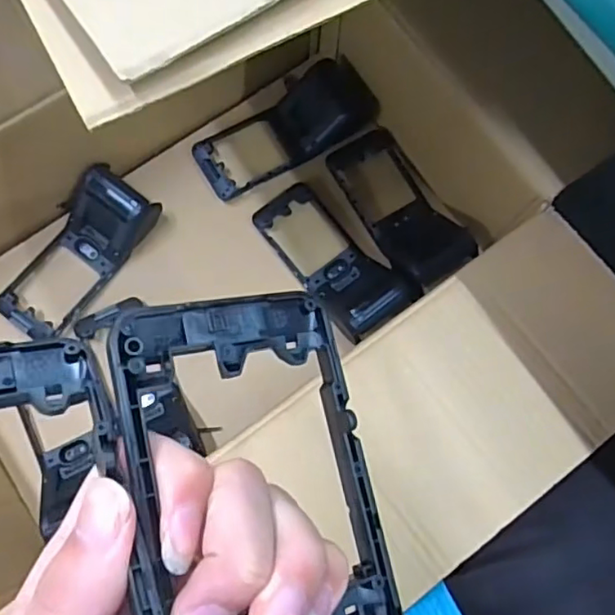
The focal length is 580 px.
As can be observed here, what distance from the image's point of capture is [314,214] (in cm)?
62.0

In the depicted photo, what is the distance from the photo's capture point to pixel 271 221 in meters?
0.617

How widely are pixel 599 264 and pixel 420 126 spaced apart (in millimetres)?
239

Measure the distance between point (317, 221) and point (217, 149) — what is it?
13.6 cm

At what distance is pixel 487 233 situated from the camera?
57.9cm

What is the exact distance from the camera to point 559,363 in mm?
428

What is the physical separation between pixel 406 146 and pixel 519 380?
0.999ft

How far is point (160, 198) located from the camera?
2.033ft

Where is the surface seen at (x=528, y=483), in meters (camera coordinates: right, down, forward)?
(0.156, 0.124, 0.413)

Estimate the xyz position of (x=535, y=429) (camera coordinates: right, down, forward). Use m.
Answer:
(0.165, 0.088, 0.422)

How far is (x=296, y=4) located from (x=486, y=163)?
0.335 metres

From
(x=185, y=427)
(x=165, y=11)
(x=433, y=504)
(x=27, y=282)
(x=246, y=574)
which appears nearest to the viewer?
(x=246, y=574)

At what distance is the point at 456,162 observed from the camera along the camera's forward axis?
1.894ft

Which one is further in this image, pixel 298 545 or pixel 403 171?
pixel 403 171

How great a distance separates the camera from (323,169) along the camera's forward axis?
0.629m

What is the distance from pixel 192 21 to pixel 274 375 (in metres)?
0.371

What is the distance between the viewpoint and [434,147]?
1.943ft

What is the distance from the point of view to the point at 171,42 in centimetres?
23.5

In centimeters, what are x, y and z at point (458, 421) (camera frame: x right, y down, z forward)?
(11.0, 8.3, 42.4)

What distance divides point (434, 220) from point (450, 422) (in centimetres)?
25.0

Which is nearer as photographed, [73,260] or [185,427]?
[185,427]

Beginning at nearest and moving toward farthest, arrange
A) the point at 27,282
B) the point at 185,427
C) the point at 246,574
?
1. the point at 246,574
2. the point at 185,427
3. the point at 27,282

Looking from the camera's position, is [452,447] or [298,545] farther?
[452,447]
